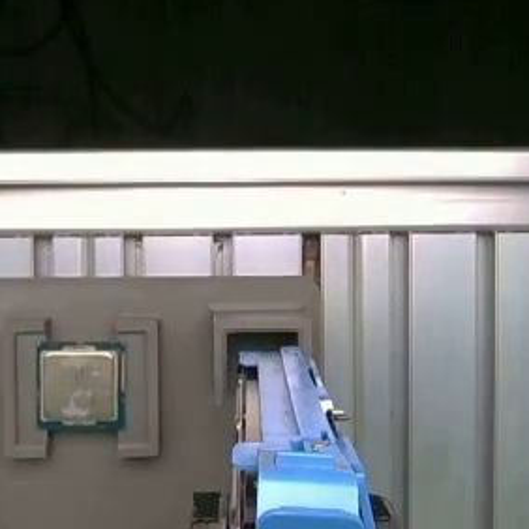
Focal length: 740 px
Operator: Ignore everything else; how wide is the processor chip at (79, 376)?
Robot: About 0.03m.
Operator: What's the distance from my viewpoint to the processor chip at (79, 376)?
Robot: About 0.31m.
